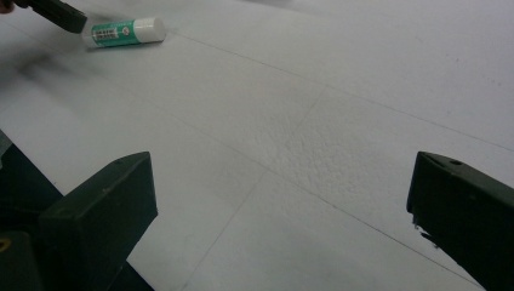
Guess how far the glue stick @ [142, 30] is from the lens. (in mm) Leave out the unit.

299

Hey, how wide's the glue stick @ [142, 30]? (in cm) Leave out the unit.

2.5

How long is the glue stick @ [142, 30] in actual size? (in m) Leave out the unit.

0.103

